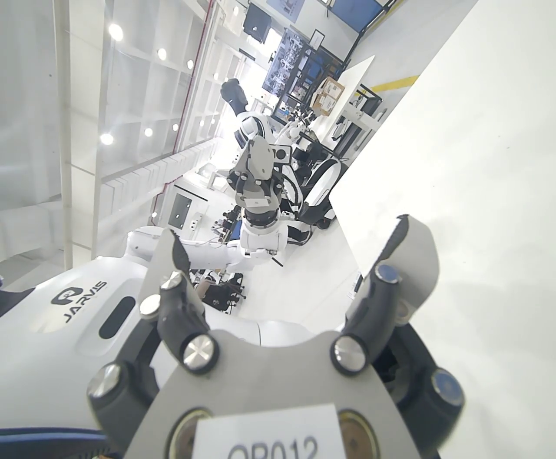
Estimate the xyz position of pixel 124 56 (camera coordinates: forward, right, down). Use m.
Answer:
(2.725, -2.361, -2.253)

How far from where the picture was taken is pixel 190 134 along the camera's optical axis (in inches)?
191.82

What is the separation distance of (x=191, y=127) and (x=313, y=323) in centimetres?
519.1

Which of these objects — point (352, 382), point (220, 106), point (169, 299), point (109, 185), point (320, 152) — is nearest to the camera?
point (352, 382)

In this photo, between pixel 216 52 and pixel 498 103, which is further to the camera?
pixel 216 52

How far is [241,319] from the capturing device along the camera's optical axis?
1.526ft

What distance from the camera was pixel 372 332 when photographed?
6.4 centimetres

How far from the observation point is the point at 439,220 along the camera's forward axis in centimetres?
29.0

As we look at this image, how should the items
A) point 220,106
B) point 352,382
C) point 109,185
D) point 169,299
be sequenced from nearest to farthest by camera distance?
point 352,382, point 169,299, point 109,185, point 220,106

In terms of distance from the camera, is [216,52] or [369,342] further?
[216,52]

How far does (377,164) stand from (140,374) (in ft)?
1.831

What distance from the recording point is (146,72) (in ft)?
10.320

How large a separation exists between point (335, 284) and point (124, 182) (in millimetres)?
4168

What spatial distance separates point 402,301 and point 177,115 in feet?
18.072

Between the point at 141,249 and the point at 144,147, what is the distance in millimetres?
4543

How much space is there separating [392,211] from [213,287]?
3244 mm

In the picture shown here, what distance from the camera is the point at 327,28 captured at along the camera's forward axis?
11.443 ft

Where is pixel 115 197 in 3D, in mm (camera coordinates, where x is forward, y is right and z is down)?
(3562, -3239, -326)

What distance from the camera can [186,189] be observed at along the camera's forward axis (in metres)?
4.722

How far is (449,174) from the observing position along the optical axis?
306 mm

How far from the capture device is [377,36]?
10.458ft

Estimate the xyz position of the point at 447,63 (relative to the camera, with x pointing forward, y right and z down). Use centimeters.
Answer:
(41.2, 33.2, -32.3)

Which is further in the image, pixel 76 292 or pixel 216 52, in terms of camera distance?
pixel 216 52
